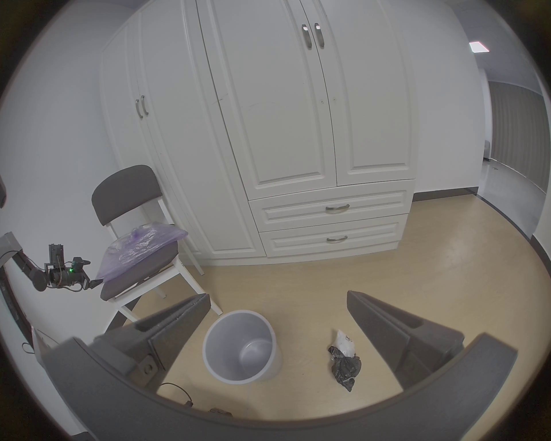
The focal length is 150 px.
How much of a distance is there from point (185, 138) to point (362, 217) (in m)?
0.896

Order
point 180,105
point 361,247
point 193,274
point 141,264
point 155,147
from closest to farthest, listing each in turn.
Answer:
point 141,264, point 180,105, point 155,147, point 361,247, point 193,274

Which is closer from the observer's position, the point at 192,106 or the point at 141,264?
the point at 141,264

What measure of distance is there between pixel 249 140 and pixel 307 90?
28.5 cm

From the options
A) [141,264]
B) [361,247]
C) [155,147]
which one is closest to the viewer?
[141,264]

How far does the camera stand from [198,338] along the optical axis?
560 mm

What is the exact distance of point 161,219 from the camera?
806mm

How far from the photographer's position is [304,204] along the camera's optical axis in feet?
2.156

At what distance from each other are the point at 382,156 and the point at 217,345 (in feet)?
3.074

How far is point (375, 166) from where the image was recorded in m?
0.525

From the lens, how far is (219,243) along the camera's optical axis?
0.855m

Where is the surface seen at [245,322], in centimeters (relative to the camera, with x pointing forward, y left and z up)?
(45.5, 10.7, -35.7)

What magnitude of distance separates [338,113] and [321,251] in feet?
2.173

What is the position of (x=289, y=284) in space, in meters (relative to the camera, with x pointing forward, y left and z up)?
(0.760, -0.073, -0.340)

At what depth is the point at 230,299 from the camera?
74.6 cm

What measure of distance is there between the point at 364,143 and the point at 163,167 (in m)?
0.921

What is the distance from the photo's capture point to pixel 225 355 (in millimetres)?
400

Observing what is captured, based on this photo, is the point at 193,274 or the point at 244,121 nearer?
the point at 244,121

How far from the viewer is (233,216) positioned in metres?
0.734

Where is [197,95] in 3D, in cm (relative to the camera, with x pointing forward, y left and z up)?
(43.8, 31.2, 50.1)

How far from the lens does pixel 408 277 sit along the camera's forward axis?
0.581 meters

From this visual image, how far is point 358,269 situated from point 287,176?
0.612 metres

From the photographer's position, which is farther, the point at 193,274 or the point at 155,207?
the point at 193,274
